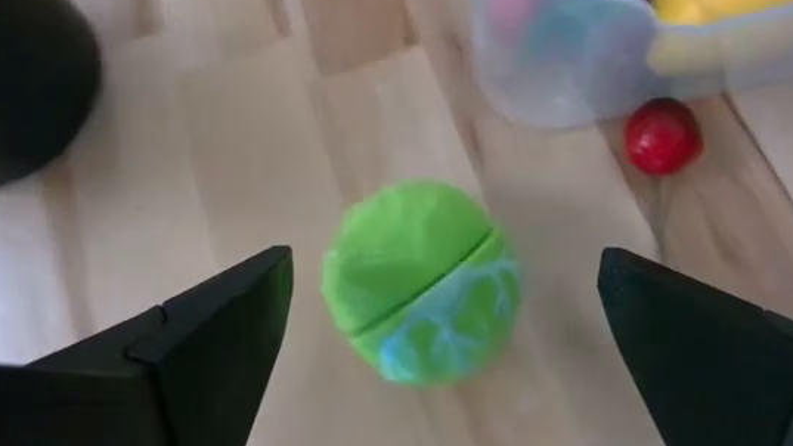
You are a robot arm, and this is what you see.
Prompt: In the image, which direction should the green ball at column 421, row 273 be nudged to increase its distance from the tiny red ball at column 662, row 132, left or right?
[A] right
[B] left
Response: [B] left

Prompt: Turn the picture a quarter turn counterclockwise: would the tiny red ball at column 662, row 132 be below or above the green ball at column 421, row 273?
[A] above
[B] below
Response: [A] above

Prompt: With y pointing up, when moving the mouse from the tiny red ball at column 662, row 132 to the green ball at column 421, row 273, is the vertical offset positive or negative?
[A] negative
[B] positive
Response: [A] negative

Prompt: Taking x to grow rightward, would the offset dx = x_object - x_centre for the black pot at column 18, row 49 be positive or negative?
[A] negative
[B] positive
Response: [A] negative

